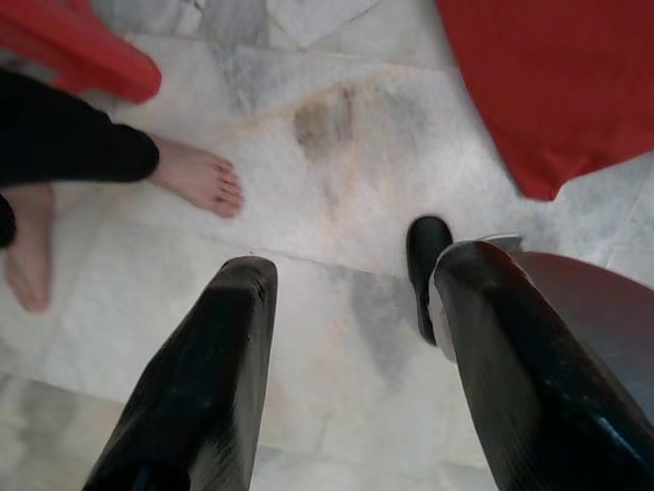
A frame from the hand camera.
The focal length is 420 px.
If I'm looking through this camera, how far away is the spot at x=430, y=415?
about 0.639 metres

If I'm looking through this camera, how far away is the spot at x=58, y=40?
about 0.505 metres

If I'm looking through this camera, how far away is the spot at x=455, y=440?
about 0.635 metres

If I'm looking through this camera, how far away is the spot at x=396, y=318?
about 0.638 metres

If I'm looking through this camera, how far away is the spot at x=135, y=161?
about 0.553 metres

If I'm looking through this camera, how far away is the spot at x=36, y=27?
about 0.480 metres

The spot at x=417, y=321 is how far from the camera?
about 0.636 metres

